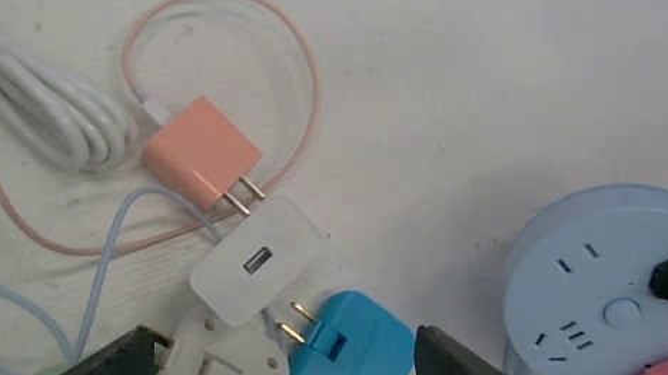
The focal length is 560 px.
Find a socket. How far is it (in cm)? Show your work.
Pixel: (608, 289)
Edges: (570, 195), (640, 369)
Size in pixels = sqrt((640 - 570)^2 + (369 - 195)^2) = 188 px
Real size ≈ 8.4 cm
Depth = focal length * real size / size in pixels = 560 * 8.4 / 188 = 25.0 cm
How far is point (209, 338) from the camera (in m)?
0.244
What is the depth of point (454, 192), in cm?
34.9
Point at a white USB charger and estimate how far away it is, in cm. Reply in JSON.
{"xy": [258, 265], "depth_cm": 22.5}
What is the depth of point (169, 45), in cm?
29.8
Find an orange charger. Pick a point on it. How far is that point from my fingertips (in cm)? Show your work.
Where the fingertips would meet: pixel (285, 336), depth ≈ 14.8 cm
Orange charger: pixel (202, 153), depth ≈ 26.2 cm
Ahead = object depth - fingertip depth = 26.2 - 14.8 = 11.4 cm
Right of the fingertips ≈ -4.6 cm
Down from the fingertips ≈ -6.7 cm
Total distance = sqrt(ahead^2 + right^2 + down^2) = sqrt(11.4^2 + (-4.6)^2 + (-6.7)^2) = 14.0 cm
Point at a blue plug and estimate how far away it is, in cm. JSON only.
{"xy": [348, 361], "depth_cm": 27.8}
